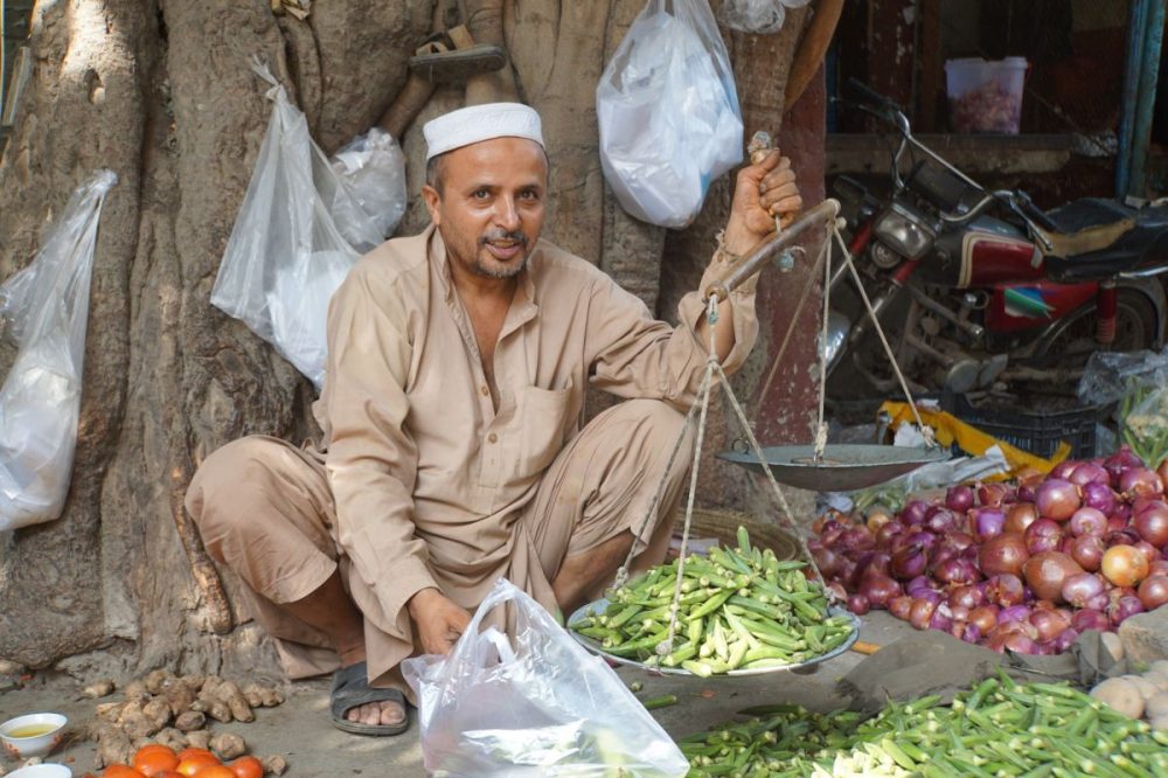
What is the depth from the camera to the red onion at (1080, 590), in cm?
352.0
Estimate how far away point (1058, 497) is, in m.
3.871
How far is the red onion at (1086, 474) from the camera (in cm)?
394.7
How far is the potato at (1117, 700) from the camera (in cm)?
269.3
